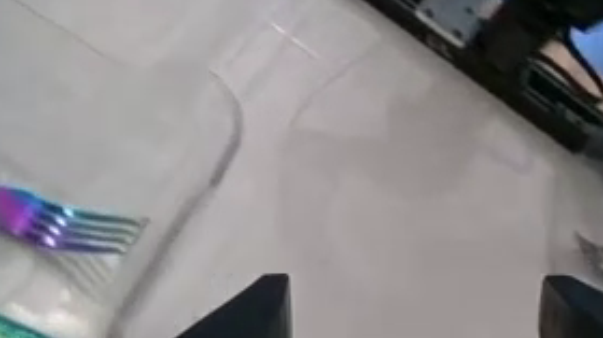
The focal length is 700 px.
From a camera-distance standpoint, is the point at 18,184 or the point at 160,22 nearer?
the point at 18,184

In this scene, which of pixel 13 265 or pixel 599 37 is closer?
pixel 13 265

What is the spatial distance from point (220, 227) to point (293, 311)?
66 mm

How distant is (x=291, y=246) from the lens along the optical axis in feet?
1.41

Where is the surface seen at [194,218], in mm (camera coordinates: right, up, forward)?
(-61, -29, 414)

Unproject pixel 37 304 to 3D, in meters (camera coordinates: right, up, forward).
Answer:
(-0.124, -0.065, 0.338)

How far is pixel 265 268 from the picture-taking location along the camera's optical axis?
0.41m

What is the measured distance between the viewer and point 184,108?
46.2 cm

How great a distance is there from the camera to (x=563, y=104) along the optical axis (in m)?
0.63

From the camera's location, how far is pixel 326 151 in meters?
0.50

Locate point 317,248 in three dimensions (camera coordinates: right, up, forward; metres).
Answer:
(0.011, -0.050, 0.438)

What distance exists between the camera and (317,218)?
45.4 centimetres

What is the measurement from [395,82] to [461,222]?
0.468 ft

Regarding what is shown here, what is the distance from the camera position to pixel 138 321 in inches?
14.04

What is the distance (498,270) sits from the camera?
49.9 centimetres

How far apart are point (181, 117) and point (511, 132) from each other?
1.032 ft

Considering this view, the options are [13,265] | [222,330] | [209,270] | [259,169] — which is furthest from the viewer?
[259,169]

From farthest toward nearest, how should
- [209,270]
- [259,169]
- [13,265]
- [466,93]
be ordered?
[466,93] → [259,169] → [209,270] → [13,265]

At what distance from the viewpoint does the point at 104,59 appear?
1.499 ft

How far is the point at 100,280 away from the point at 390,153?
24.7 centimetres

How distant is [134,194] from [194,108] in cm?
8.5

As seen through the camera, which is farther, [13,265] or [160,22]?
[160,22]

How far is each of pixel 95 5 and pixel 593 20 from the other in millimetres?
371
